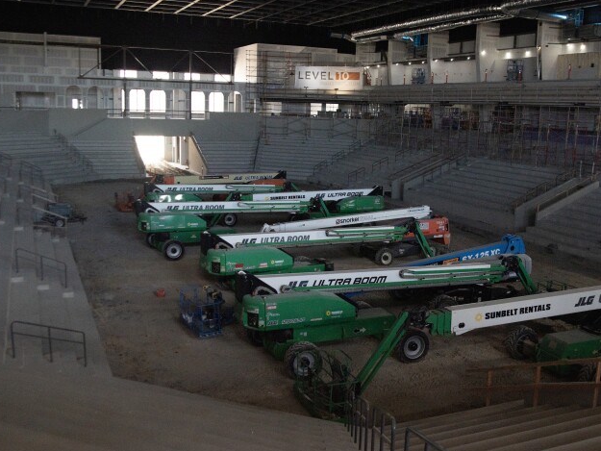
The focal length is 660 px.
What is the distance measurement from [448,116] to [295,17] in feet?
46.4

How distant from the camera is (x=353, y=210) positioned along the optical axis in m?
25.4

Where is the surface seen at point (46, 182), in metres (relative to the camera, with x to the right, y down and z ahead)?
(-12.77, -2.19, 34.38)

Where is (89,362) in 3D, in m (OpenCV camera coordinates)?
(-3.65, 2.38, 11.80)

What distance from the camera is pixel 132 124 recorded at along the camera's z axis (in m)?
43.2

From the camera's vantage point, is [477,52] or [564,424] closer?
[564,424]

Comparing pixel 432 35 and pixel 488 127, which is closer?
pixel 488 127

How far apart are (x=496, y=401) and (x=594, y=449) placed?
5.22 meters

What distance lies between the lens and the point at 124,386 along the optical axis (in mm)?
10286

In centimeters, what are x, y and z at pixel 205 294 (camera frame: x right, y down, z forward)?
(-234, 171, 1651)

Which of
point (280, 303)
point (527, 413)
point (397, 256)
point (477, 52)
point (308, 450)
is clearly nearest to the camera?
point (308, 450)

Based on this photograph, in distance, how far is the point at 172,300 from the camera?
1646 cm

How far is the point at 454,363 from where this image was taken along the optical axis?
12.8m

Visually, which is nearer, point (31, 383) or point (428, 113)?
point (31, 383)

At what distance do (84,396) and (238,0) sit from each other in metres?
35.8

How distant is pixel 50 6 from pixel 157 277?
32.2 metres

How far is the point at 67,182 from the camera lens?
37.3 metres

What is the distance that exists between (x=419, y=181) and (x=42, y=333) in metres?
23.0

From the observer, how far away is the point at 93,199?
105 ft

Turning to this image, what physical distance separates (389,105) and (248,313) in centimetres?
3204

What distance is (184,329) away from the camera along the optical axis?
14425mm

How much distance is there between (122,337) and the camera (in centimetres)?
1388

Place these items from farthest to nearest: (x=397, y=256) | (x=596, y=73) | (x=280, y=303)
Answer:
(x=596, y=73)
(x=397, y=256)
(x=280, y=303)
